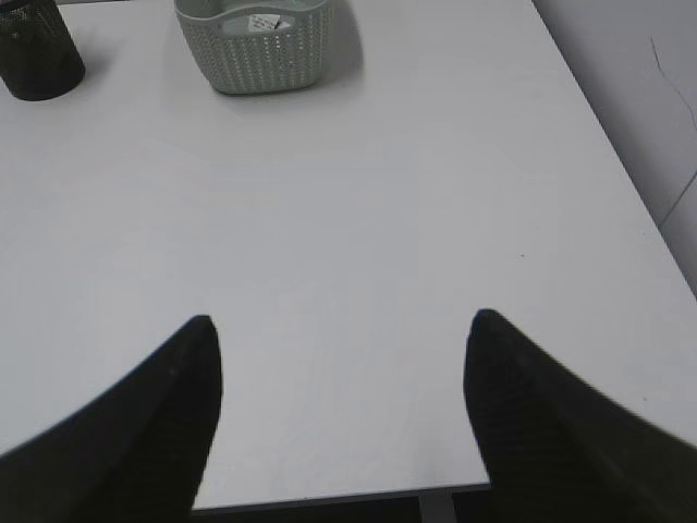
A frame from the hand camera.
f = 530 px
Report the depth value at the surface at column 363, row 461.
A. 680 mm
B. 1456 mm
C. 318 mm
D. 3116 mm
C
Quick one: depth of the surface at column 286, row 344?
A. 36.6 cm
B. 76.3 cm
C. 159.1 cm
A
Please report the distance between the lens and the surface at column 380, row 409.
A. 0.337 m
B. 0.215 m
A
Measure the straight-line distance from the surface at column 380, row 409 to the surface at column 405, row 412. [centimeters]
1.6 cm.
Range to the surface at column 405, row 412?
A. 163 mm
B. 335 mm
B
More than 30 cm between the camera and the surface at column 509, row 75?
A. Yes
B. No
A
